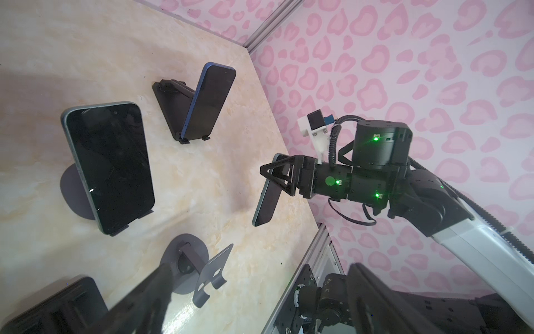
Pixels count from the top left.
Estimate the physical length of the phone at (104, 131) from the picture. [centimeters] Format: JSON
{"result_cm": 14.4}

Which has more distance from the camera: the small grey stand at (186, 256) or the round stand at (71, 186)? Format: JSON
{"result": "small grey stand"}

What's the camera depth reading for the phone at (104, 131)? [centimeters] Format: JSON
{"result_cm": 19.5}

